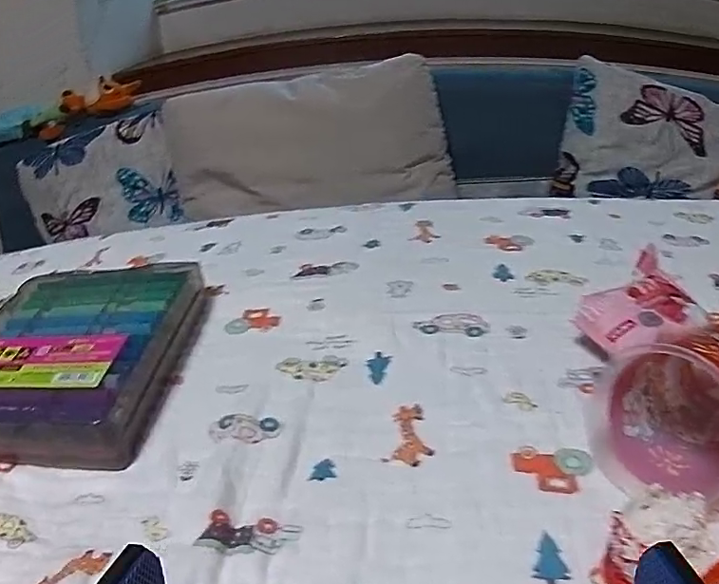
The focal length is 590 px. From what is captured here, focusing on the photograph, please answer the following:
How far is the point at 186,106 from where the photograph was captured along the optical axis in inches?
47.89

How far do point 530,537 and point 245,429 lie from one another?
0.613 feet

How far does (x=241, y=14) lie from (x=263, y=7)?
0.080 meters

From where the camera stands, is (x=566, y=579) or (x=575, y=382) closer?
(x=566, y=579)

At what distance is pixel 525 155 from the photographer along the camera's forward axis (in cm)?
129.8

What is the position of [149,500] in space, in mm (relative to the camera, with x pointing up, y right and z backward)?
(-117, -124, -309)

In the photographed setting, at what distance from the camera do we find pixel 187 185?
123.5 cm

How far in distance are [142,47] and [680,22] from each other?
1859 mm

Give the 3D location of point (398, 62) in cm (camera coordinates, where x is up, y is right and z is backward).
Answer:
(50.4, 7.8, -120.5)

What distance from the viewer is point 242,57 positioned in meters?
1.539

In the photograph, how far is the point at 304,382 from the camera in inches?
15.47

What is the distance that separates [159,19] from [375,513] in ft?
6.793

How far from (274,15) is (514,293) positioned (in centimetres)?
173.8

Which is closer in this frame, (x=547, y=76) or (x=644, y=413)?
(x=644, y=413)

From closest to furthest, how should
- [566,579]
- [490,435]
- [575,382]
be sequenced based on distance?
1. [566,579]
2. [490,435]
3. [575,382]

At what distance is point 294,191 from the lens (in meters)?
1.201

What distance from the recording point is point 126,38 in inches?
65.18

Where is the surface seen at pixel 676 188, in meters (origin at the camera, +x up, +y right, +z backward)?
(0.249, 0.682, -1.134)

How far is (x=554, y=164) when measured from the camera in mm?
1294

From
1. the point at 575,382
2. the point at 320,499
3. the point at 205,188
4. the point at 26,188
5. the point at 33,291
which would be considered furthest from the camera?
the point at 26,188

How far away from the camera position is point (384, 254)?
0.545 m

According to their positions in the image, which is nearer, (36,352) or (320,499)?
(320,499)

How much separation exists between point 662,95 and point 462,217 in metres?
0.870
